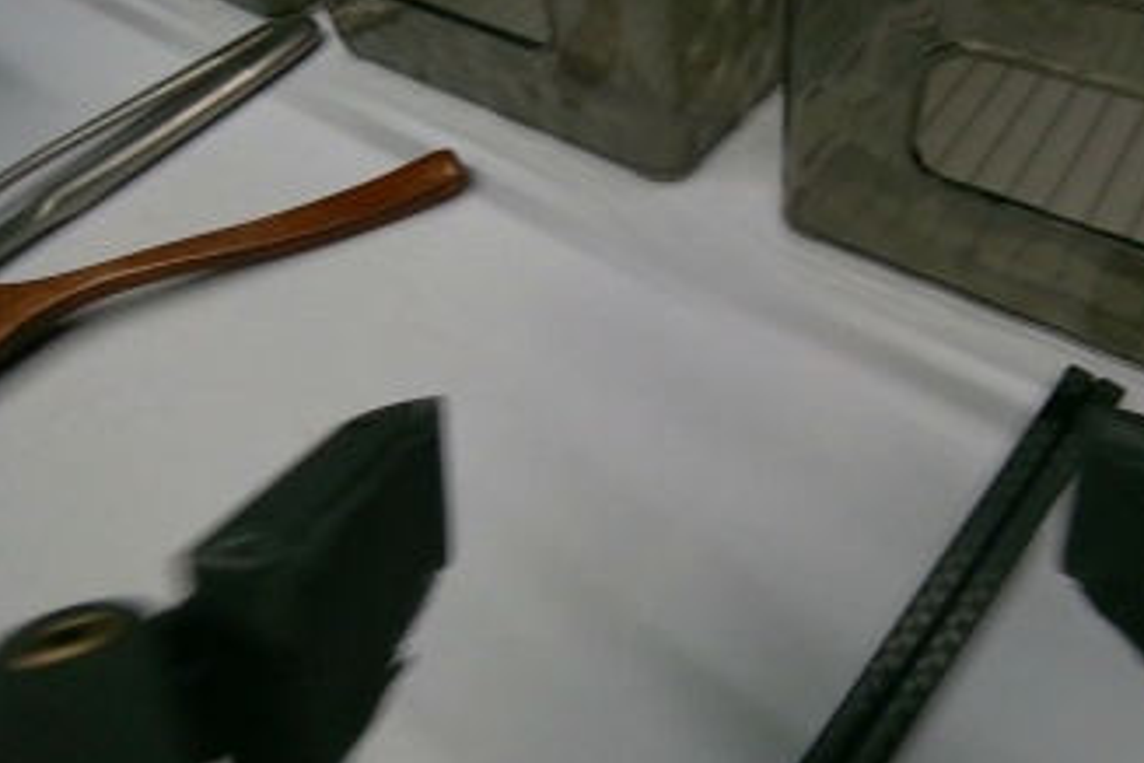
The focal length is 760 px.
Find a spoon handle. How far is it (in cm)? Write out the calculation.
Pixel: (386, 197)
Opposite edges: (47, 305), (463, 171)
Size in pixels = sqrt((463 - 47)^2 + (305 - 171)^2) = 437 px
Real size ≈ 11.0 cm
Depth = focal length * real size / size in pixels = 760 * 11.0 / 437 = 19.1 cm
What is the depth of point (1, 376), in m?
0.193
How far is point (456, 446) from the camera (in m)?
0.169
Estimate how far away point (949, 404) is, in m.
0.162
